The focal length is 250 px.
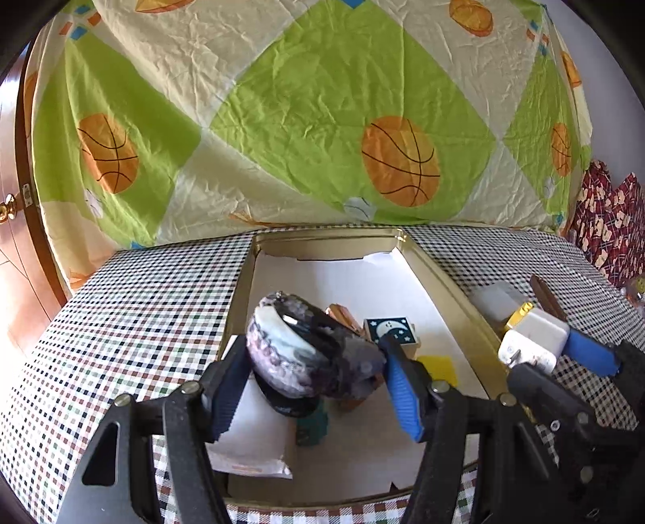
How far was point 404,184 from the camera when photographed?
383mm

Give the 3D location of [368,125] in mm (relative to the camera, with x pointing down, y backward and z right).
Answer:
(-234, -327, 83)

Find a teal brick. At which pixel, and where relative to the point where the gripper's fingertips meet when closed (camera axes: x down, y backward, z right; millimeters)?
(312, 427), offset (51, 9, -1)

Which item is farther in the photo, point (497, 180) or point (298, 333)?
point (497, 180)

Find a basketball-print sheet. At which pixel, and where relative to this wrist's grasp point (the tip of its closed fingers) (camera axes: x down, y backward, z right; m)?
[322, 112], offset (-0.277, -0.179, 0.011)

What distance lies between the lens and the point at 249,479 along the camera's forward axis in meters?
0.107

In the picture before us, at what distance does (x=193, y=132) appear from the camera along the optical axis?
0.311 m

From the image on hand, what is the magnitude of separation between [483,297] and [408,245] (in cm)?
11.6

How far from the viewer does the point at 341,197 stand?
0.402 metres

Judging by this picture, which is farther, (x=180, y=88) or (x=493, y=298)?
(x=180, y=88)

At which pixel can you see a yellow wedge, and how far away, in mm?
[439, 369], 149 mm

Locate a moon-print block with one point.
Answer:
[390, 331]

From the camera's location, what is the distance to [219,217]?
0.398 metres

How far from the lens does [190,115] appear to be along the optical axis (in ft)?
0.952

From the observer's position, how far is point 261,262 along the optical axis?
306mm

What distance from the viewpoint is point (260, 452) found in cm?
8.5

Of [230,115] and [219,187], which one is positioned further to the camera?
[219,187]

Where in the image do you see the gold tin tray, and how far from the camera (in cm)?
(439, 277), 23.1 cm

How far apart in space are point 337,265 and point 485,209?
382mm

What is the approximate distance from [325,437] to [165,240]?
15.99 inches

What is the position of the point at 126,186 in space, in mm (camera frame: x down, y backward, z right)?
(-154, -312, -326)

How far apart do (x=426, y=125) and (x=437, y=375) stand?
38.7cm
